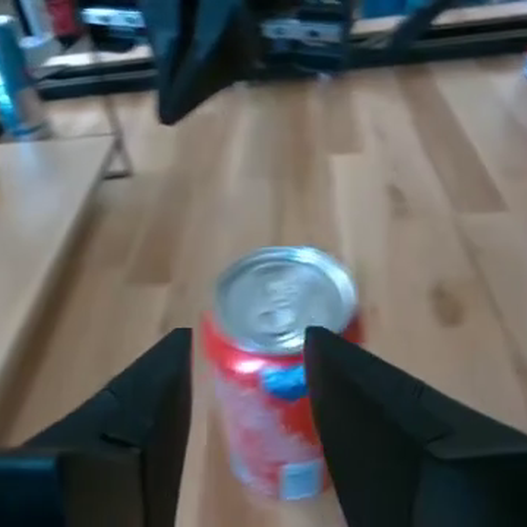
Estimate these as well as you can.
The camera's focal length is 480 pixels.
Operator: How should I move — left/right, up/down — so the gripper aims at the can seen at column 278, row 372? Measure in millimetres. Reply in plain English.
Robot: Approximately 14 millimeters right and 35 millimeters down.
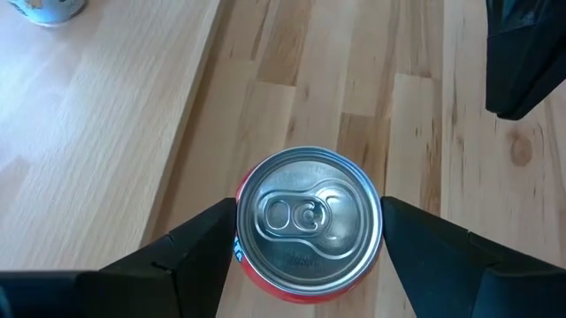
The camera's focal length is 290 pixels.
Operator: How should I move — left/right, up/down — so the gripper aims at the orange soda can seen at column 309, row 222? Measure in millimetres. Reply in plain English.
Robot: Approximately 1 millimeter left and 2 millimeters down.
